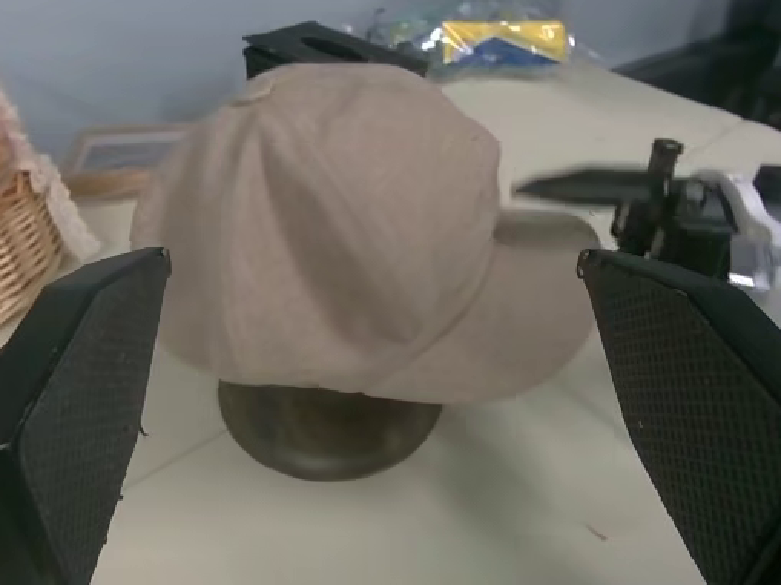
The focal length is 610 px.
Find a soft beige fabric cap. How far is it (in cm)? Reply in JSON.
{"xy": [335, 231], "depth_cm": 25.4}
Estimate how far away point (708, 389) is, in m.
0.072
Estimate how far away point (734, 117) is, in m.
0.762
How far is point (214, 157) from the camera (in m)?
0.282
